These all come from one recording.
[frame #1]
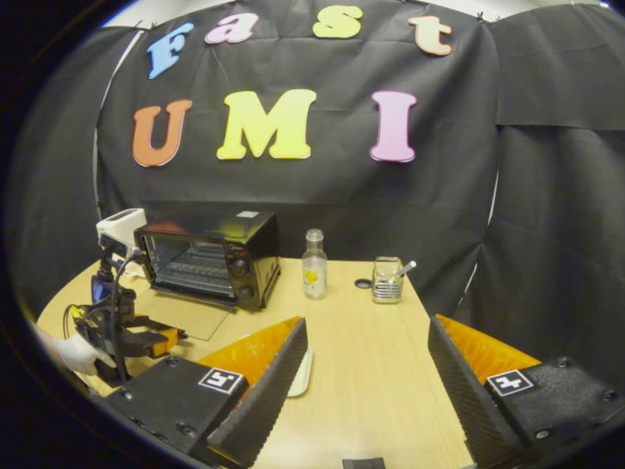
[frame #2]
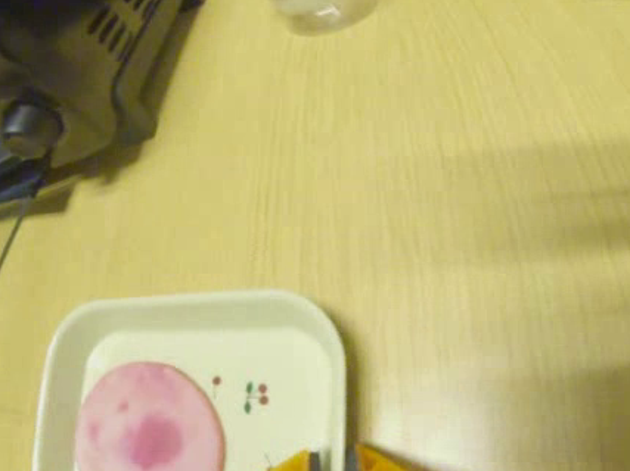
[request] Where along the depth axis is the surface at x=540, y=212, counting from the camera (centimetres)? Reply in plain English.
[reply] Around 15.0 centimetres.
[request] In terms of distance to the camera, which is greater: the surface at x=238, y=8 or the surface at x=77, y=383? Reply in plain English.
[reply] That's the surface at x=238, y=8.
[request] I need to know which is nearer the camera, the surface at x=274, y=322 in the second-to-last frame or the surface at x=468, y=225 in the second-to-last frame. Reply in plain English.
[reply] It's the surface at x=274, y=322 in the second-to-last frame.
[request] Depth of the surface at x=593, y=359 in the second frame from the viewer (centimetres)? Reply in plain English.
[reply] The depth is 11.9 centimetres.
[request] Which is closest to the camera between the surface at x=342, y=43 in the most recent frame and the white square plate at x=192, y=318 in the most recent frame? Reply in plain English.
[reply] The white square plate at x=192, y=318 in the most recent frame, it seems.
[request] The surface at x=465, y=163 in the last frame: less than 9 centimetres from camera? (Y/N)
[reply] N.
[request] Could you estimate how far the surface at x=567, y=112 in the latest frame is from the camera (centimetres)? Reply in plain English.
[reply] Its depth is about 16.5 centimetres.
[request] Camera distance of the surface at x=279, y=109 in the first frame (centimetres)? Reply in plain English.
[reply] 71.9 centimetres, roughly.
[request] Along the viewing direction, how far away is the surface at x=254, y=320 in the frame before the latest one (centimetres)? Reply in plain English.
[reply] 50.8 centimetres, roughly.
